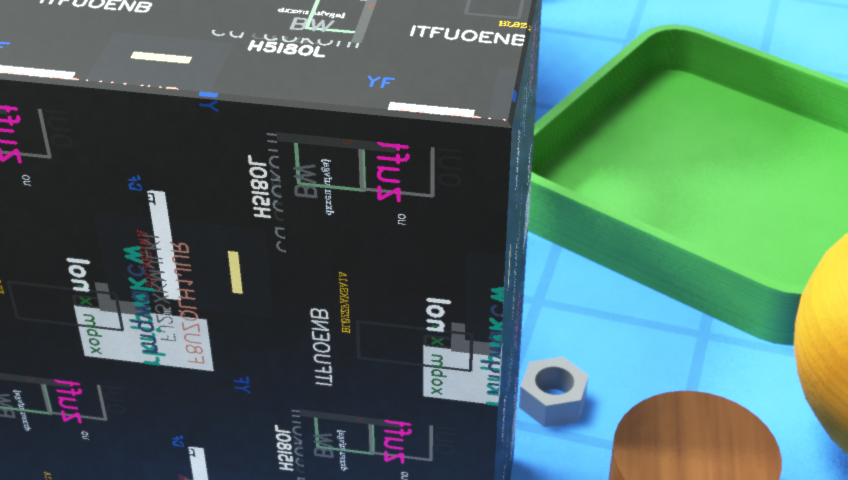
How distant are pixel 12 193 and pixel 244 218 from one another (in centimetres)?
4.3

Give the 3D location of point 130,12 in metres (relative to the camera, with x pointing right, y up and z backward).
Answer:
(-0.052, 0.040, -0.253)

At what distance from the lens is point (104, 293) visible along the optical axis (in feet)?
0.880

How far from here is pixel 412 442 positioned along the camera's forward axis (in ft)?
0.923

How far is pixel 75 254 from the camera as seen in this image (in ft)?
0.862

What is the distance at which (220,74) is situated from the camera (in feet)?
0.783

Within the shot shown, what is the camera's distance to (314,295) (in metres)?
0.260

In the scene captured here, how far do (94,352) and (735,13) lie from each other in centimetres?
32.1

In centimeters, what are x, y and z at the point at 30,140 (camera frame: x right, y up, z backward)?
(-6.8, 1.7, -24.7)

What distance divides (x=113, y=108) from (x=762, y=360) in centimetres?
21.5

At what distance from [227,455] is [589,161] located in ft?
0.643

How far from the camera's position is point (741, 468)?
0.889 ft

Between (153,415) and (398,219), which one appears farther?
(153,415)

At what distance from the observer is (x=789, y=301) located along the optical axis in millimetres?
383

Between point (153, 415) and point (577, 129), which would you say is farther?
point (577, 129)

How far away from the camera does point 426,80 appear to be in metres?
0.237

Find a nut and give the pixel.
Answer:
(557,379)

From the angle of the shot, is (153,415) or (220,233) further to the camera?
(153,415)
